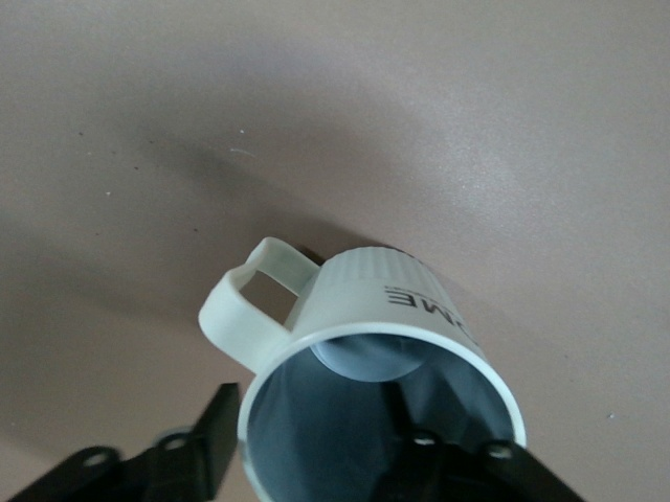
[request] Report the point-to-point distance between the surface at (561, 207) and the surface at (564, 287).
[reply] approx 38 millimetres
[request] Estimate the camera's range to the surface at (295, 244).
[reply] I'd say 193 millimetres.
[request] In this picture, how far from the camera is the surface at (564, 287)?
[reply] I'd estimate 188 millimetres.
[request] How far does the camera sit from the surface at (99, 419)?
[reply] I'd say 229 millimetres.
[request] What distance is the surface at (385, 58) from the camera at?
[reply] 168 millimetres or so.
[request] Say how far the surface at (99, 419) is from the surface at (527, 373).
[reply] Best guess: 235 millimetres.
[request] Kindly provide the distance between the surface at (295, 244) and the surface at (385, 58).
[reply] I get 90 millimetres.
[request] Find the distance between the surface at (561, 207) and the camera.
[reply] Roughly 179 millimetres.
